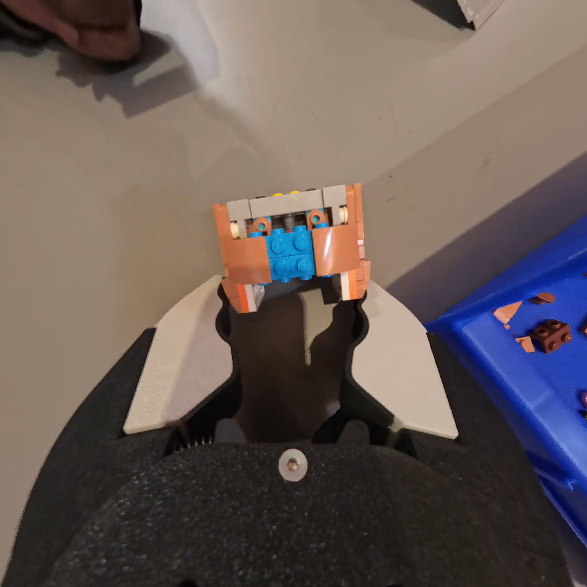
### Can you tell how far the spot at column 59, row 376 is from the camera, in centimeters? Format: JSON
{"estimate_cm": 14.5}

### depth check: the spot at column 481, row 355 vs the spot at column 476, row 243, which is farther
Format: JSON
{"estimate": "spot at column 476, row 243"}

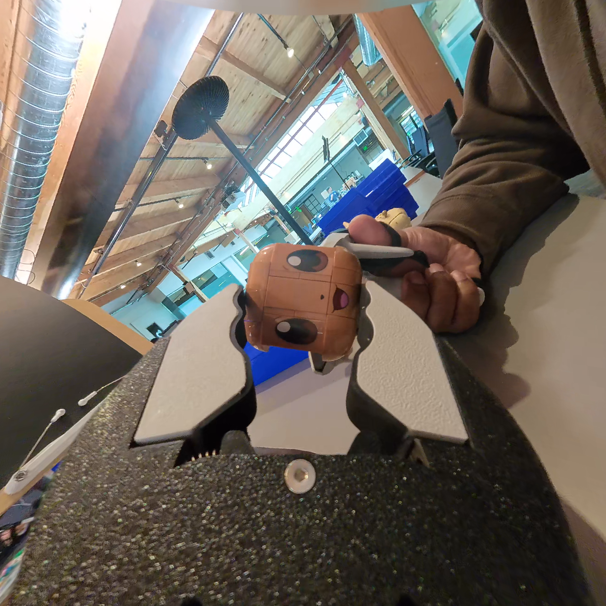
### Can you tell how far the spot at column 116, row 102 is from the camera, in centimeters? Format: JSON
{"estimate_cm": 217.4}

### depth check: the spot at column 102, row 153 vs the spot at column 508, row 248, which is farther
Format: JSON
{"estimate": "spot at column 102, row 153"}

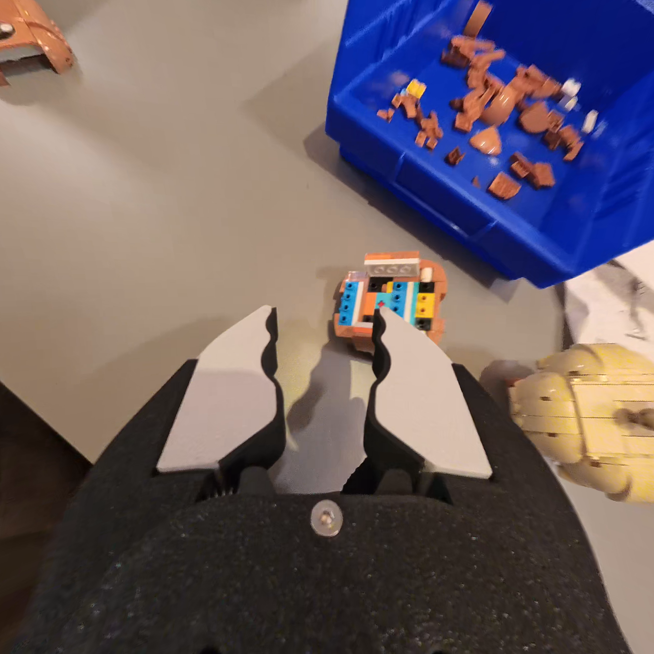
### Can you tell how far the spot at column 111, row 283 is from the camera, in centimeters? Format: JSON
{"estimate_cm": 17.7}

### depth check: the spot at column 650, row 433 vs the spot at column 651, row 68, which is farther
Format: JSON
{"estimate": "spot at column 651, row 68"}

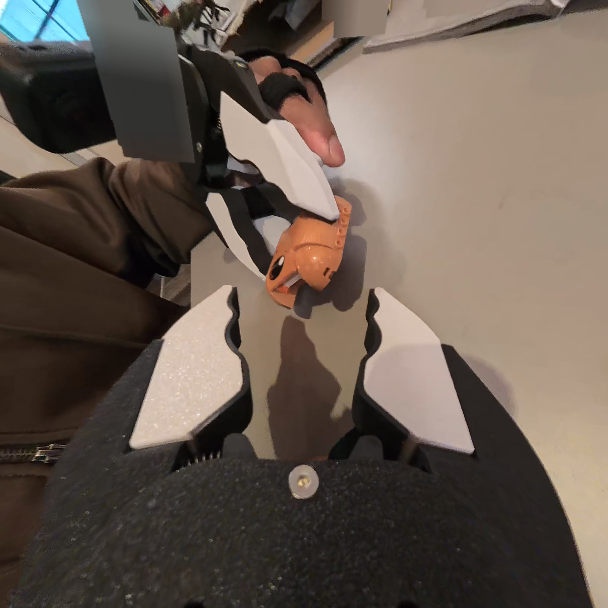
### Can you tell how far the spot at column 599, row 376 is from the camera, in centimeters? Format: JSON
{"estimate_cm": 9.9}

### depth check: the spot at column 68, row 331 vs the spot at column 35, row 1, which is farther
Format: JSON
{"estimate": "spot at column 35, row 1"}

